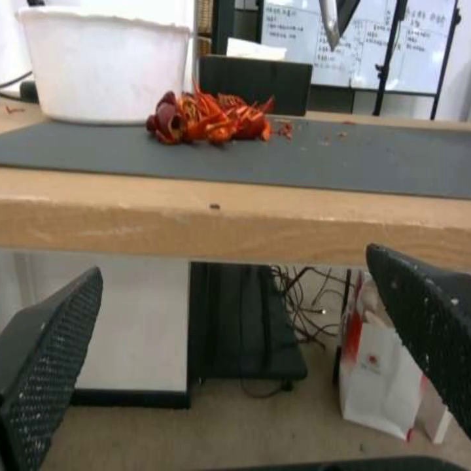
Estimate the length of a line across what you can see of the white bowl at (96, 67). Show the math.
Real size ≈ 17.5 cm
Edge pixels: (31, 58), (182, 79)
Apparent size = sqrt((182 - 31)^2 + (79 - 58)^2) = 152 px
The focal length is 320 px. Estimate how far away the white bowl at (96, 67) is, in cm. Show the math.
Depth = focal length * real size / apparent size = 320 * 17.5 / 152 = 36.8 cm
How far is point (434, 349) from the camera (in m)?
0.09
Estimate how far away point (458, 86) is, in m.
2.56
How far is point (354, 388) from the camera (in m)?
1.03
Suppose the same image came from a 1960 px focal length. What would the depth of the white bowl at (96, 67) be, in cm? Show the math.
Depth = focal length * real size / apparent size = 1960 * 17.5 / 152 = 225.7 cm
